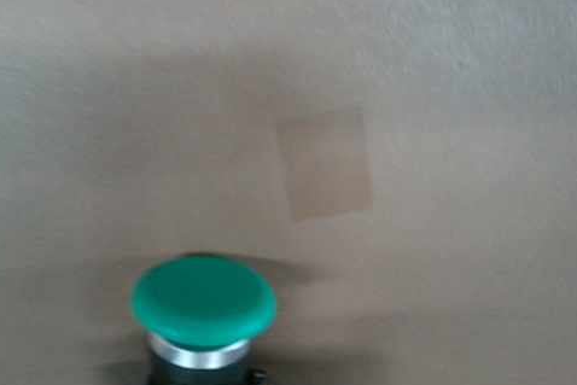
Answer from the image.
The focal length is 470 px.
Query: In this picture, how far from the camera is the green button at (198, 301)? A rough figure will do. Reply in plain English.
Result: It's 0.12 metres away.
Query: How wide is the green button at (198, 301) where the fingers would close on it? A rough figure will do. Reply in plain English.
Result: Roughly 0.04 metres.
